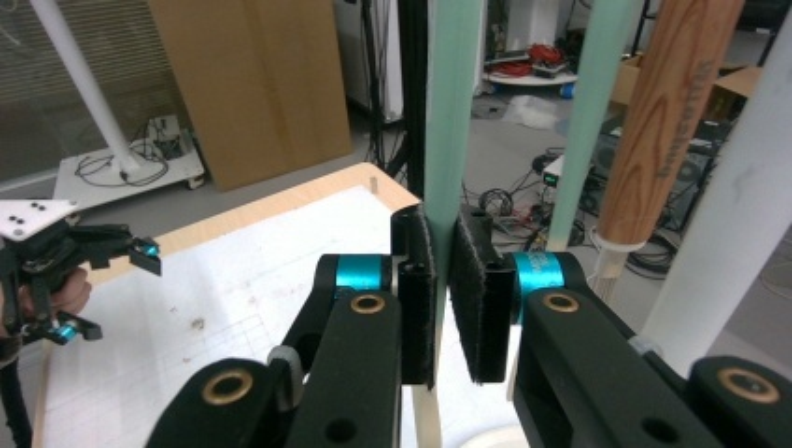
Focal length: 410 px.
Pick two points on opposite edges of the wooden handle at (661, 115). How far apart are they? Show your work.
Physical size: about 2.2 cm
Edges: (629, 104), (695, 128)
Size in the image = sqrt((695 - 629)^2 + (128 - 104)^2) = 70 px
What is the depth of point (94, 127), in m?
2.323
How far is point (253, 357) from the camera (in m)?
0.483
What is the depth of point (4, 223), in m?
0.365
